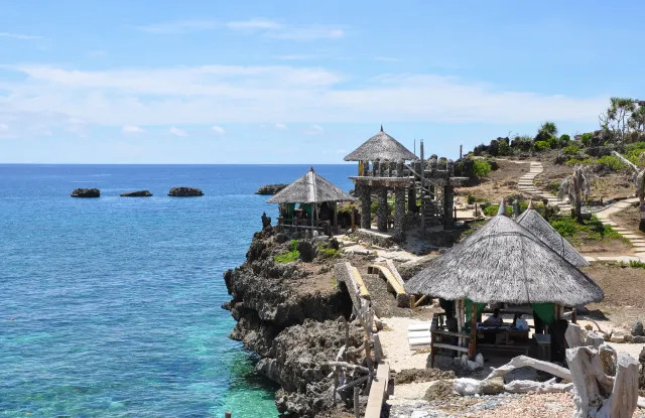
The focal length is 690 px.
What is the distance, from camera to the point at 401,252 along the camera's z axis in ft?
120

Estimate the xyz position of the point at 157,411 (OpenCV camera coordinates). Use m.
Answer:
(-6.39, 7.85, 26.88)

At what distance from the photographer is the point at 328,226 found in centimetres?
4169

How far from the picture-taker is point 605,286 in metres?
29.5

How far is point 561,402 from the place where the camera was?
49.2 ft

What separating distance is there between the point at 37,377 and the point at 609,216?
1355 inches

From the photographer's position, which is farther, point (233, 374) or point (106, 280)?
point (106, 280)

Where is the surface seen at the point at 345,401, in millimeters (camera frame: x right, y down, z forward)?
(625, 5308, 19125)

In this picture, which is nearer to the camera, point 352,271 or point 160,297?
point 352,271

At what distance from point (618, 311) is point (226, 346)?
19077 mm

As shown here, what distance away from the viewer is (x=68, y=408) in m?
27.2

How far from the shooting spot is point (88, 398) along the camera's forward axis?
28297 mm

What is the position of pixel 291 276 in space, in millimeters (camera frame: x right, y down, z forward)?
(-1500, 3295, 33844)

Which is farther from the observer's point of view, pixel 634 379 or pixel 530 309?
pixel 530 309

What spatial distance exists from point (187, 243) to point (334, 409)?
5833cm

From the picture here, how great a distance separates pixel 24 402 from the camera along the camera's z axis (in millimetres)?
27797

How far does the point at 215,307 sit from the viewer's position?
4453 cm

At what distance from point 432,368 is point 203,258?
156 ft

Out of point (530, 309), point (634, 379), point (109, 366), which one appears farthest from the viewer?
point (109, 366)

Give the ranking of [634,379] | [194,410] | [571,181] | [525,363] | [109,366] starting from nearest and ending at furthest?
[634,379]
[525,363]
[194,410]
[109,366]
[571,181]

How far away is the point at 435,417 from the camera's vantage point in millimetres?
15039

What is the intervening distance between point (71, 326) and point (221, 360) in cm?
1104

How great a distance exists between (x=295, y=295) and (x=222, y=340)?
8066 millimetres
